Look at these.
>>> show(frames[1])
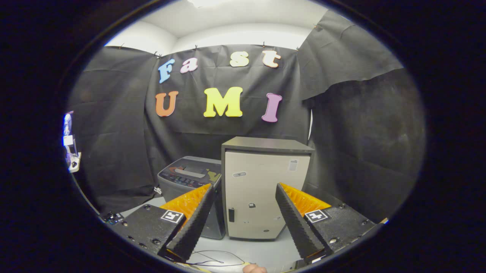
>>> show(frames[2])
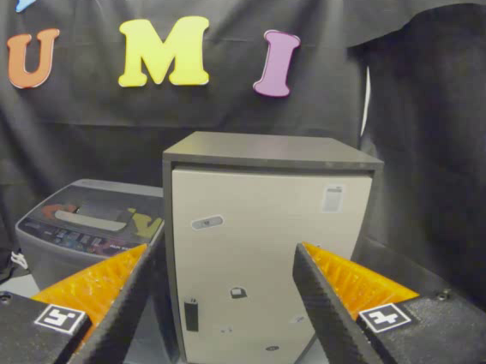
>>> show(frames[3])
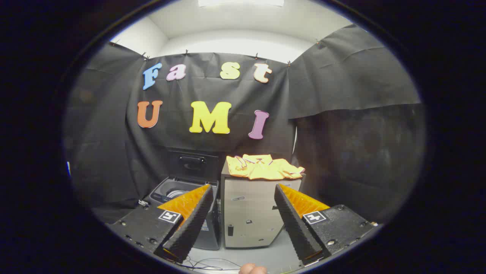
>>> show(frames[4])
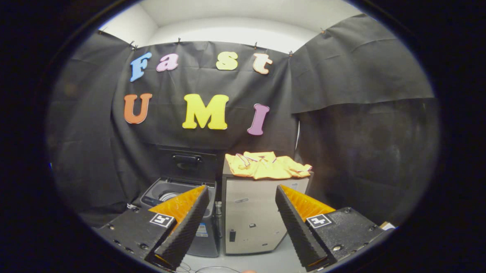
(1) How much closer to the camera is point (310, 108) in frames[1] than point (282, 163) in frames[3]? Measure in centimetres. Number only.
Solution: 17.3
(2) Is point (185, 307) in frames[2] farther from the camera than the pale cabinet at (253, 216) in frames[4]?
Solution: No
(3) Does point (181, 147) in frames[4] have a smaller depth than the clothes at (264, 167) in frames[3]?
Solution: No
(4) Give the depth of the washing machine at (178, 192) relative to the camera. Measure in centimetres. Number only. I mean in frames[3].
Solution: 65.2
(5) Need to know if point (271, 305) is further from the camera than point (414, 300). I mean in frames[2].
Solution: Yes
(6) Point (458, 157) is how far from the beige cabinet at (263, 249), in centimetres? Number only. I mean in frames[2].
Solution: 41.0
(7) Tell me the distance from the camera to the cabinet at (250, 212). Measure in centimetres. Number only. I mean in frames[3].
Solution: 51.3
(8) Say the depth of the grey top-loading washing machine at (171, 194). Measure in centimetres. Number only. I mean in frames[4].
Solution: 64.4
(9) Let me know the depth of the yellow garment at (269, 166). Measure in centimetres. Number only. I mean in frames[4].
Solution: 56.4
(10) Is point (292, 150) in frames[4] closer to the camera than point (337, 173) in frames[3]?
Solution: No
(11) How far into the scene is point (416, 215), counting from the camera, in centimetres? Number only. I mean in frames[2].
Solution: 47.4
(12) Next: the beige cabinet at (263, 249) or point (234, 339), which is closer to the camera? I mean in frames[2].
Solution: beige cabinet at (263, 249)
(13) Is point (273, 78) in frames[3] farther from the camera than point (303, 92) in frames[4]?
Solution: Yes
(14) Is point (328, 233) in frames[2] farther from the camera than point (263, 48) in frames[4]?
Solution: No
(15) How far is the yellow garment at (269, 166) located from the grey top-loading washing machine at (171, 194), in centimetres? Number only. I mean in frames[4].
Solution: 60.7
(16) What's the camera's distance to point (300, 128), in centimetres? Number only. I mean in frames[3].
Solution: 101.1
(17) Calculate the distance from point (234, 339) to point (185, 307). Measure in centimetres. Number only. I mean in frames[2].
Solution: 7.8
